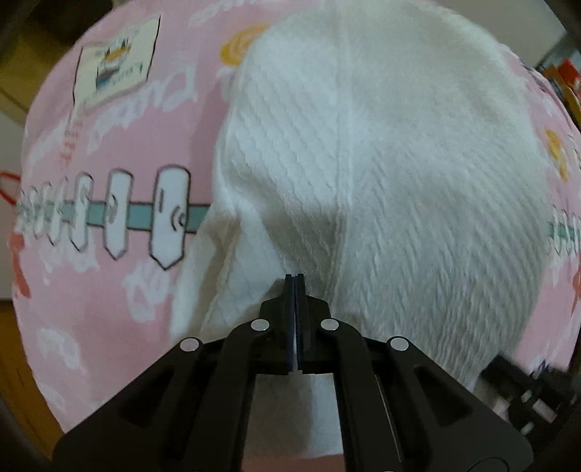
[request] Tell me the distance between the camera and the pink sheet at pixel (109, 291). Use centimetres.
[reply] Approximately 15.3 cm
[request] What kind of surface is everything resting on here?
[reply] It is resting on a pink cloth-like surface printed with cartoon-style pictures and a teal stripe.
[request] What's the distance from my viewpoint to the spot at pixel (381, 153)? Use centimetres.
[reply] Approximately 11.8 cm
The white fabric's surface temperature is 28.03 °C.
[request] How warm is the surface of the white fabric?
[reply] 28.03 °C
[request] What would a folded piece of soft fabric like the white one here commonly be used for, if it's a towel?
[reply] A towel is normally used for drying things or wiping them clean.
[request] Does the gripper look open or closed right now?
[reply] It's hard to tell from this view
